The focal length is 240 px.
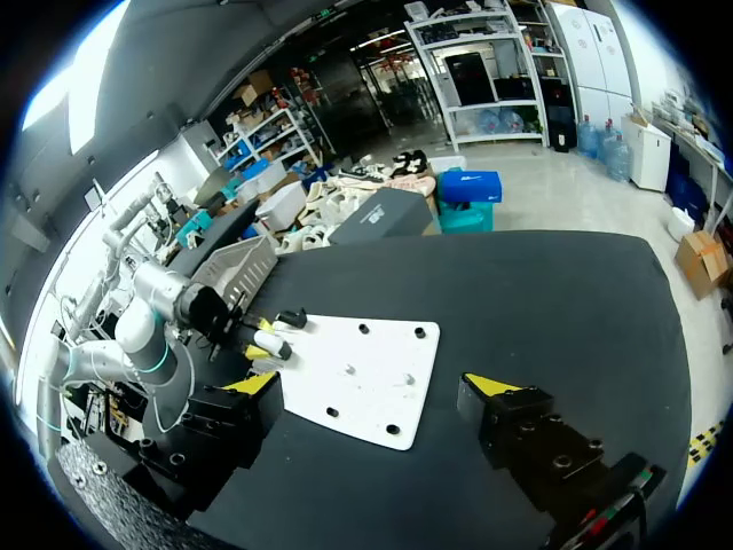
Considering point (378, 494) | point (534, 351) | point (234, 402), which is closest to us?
point (234, 402)

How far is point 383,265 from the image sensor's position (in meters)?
0.418

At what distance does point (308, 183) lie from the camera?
3.036m

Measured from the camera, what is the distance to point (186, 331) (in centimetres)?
32.9

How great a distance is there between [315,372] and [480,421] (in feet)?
0.899

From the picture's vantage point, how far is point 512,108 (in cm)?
183.8

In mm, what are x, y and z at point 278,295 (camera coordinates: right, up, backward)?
(-200, -16, -496)

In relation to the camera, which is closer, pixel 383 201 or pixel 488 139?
pixel 383 201

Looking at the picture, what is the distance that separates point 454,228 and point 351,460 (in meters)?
1.123

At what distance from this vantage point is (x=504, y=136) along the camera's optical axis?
2.118m

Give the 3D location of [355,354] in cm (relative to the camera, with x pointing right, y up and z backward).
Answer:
(-2.1, -8.8, -31.0)

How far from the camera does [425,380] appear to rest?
25.0cm

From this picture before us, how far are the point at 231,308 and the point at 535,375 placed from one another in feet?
1.450

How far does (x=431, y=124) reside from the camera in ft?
10.981

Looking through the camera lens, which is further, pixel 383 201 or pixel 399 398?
pixel 383 201

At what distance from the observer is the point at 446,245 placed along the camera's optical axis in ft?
1.274

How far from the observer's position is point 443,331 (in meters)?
0.289

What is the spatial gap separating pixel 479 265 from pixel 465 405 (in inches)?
10.99

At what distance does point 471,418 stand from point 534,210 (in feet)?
6.076

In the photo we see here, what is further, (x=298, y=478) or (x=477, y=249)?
(x=477, y=249)

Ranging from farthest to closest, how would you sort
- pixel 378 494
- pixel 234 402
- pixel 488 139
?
1. pixel 488 139
2. pixel 378 494
3. pixel 234 402

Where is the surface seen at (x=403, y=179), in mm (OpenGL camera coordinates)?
(153, 516, -1062)

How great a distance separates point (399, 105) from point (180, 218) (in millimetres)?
3947
